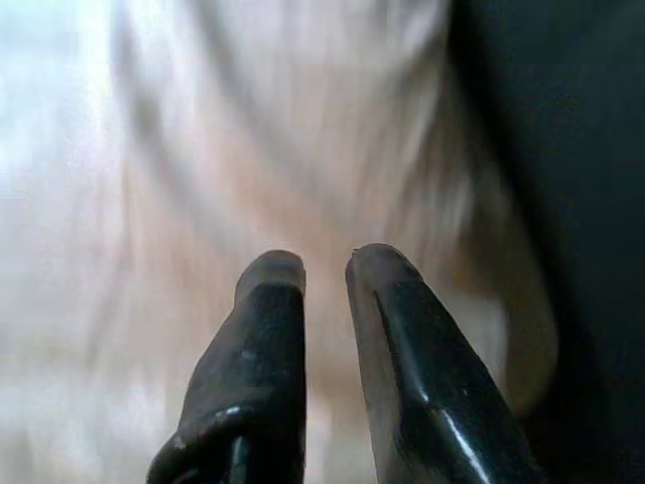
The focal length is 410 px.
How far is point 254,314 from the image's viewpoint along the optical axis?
0.066 meters

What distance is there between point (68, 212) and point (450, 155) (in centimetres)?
20.2

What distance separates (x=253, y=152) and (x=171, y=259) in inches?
2.55

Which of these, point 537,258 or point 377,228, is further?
point 537,258

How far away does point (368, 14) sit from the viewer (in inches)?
9.57

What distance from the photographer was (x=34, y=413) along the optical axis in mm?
165

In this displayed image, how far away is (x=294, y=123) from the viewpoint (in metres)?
0.208

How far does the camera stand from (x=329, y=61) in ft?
0.741

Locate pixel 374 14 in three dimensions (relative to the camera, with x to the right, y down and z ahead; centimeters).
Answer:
(3.3, -13.4, 24.4)

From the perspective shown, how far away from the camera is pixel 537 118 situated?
11.31 inches

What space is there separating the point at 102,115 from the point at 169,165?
2.15 inches

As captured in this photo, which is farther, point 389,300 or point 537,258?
point 537,258

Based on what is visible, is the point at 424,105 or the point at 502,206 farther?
the point at 502,206

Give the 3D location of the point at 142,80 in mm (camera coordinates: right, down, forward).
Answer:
(-99, -87, 224)

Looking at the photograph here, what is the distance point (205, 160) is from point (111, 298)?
77 millimetres

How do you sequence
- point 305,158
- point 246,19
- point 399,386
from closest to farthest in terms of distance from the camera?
1. point 399,386
2. point 305,158
3. point 246,19

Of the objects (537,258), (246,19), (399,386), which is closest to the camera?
(399,386)

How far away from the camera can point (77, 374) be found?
0.168 m

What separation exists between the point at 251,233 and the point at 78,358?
3.55 inches

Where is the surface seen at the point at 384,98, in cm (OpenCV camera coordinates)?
(3.4, -7.4, 21.7)

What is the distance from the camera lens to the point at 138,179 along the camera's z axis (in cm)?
19.8

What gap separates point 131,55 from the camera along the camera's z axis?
23.3cm

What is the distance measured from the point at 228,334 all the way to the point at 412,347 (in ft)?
0.095
